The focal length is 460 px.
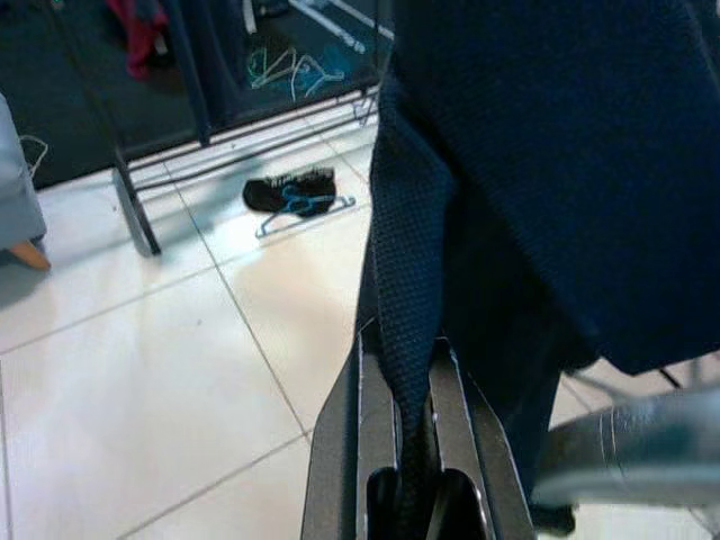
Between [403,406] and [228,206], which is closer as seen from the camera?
[403,406]

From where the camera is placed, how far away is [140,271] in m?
1.138

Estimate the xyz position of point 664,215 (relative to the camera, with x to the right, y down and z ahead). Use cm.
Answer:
(6.3, -1.1, 9.4)

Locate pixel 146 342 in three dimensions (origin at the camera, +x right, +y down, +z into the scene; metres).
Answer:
(-0.476, 0.163, 1.008)

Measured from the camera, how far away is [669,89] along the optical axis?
0.284 feet

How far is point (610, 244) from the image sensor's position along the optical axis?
0.094m

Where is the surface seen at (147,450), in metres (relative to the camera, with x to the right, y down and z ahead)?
(-0.406, 0.346, 0.863)

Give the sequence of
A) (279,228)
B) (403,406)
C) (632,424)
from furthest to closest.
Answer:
(279,228) > (632,424) > (403,406)

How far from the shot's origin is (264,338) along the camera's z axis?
1.032 meters

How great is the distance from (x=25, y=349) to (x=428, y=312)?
3.870ft

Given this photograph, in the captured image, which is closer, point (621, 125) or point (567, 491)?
point (621, 125)

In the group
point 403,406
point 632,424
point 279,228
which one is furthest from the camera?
point 279,228

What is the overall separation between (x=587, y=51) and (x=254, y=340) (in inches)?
39.54

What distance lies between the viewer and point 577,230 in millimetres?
92

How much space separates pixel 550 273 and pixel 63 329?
1174mm

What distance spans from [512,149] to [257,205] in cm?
129.8

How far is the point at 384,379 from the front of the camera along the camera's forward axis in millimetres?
76

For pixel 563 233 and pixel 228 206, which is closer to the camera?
pixel 563 233

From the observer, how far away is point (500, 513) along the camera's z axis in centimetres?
6.0

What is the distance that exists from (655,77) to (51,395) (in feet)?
3.668

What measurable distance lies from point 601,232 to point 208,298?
108.8 cm

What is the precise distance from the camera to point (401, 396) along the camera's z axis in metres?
0.074

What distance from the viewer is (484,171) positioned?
0.088m
